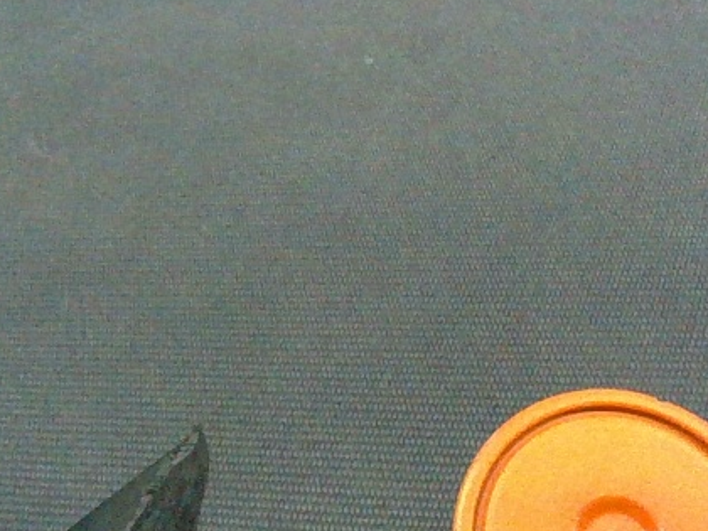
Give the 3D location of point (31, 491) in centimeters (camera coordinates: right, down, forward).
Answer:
(-9.2, 6.5, 19.4)

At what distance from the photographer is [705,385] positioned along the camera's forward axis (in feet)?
0.58

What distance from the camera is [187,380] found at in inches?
8.16

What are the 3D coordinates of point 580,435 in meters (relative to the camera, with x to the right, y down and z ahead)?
(0.032, 0.024, 0.092)

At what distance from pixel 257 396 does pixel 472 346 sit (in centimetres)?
6.5

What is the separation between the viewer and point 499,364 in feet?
0.63

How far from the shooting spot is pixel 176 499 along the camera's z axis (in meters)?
0.09

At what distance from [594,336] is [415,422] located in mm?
58

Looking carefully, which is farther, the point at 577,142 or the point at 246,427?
the point at 577,142

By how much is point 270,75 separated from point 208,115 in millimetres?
33

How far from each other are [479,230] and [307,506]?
4.10 inches

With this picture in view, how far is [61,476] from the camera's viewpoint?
7.69 inches

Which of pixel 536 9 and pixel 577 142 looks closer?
pixel 577 142

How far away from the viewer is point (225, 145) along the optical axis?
0.27 m

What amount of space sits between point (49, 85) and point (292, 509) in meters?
0.24

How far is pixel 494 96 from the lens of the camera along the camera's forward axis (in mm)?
265

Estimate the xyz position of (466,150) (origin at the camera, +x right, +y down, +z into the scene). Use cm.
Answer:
(4.1, -4.2, 24.9)

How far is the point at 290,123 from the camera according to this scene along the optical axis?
27.5 centimetres

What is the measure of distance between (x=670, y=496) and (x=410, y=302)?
0.13 meters

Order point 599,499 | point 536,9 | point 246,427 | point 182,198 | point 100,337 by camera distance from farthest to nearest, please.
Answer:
point 536,9, point 182,198, point 100,337, point 246,427, point 599,499

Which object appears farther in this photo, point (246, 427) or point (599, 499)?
point (246, 427)

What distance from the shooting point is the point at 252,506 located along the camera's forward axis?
17.9cm

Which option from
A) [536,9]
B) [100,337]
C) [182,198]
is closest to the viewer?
[100,337]
